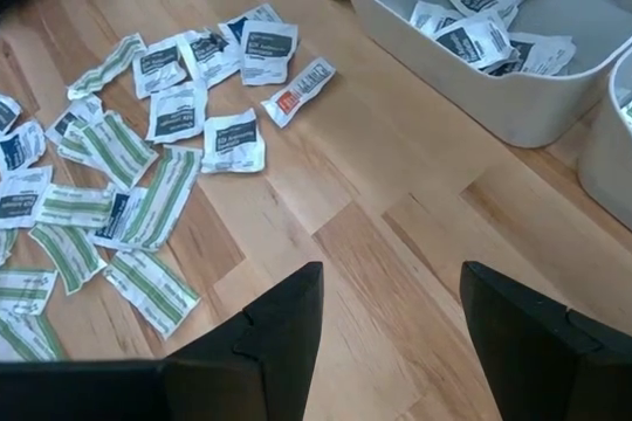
Operator: Which would a vertical shutter slit moving right-to-left across the frame expose last, the white sachet at column 269, row 36 or the green-and-white strip sachet at column 142, row 278?
Robot: the green-and-white strip sachet
Operator: Which side of the green-and-white strip sachet at column 142, row 278 is its near side to the gripper, right or left, as the camera sees it?
Robot: right
Operator: Suppose an object were set at the exact midpoint of the white sachet at column 269, row 36 and the green-striped bandage sachet at column 169, row 191. Would it show up right of the white sachet at column 269, row 36 in the image?
Robot: no
Operator: A caption banner slides in from one edge of the photo. From which edge, bottom or top, must it come to cover the white sachet at column 269, row 36 before the green-and-white strip sachet at column 142, row 278?
Robot: top
Operator: Looking from the bottom of the picture upward, is the white sachet at column 269, row 36 seen later than the green-striped bandage sachet at column 169, row 191?
Robot: yes
